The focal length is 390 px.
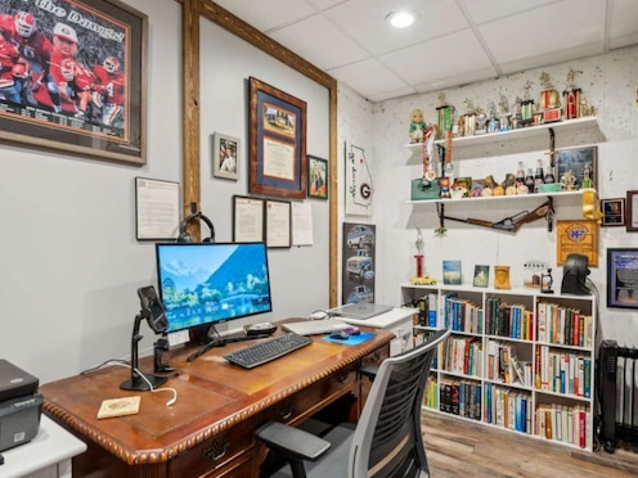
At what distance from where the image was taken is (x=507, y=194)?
9.38 feet

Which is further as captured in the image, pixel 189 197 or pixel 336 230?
pixel 336 230

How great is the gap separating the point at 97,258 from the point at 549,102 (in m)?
3.01

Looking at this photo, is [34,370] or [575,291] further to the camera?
[575,291]

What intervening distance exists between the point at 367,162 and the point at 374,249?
81 cm

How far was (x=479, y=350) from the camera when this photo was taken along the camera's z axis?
2.89 m

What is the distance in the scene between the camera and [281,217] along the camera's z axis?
254 cm

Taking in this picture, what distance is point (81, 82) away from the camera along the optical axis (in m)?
1.57

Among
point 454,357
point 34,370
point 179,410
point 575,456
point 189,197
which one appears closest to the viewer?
point 179,410

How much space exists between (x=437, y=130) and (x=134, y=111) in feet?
7.84

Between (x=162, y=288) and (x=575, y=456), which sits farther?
(x=575, y=456)

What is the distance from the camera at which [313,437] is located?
1140 millimetres

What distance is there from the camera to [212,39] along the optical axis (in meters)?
2.11

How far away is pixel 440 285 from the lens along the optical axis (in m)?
3.09

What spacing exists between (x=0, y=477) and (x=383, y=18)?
249 centimetres

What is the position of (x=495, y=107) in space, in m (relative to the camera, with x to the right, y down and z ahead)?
(1.41, -1.05, 3.04)

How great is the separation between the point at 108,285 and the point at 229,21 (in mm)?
1558

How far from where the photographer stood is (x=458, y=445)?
256 cm

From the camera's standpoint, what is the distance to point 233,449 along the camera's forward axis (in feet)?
3.90

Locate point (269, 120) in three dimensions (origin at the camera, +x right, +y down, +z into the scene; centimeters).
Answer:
(-31, -75, 244)

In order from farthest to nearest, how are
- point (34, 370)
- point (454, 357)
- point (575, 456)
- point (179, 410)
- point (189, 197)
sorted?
point (454, 357)
point (575, 456)
point (189, 197)
point (34, 370)
point (179, 410)

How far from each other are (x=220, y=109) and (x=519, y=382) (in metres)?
2.70

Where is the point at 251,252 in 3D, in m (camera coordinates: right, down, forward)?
(-0.33, 0.07, 1.95)
